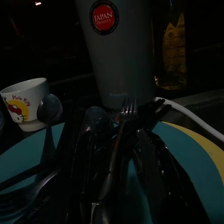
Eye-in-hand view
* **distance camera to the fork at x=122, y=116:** 24.8cm
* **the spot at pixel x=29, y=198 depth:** 15.9cm
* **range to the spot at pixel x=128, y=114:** 25.1cm
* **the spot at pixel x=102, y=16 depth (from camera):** 27.3cm
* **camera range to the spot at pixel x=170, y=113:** 35.4cm
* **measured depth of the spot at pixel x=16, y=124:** 37.3cm
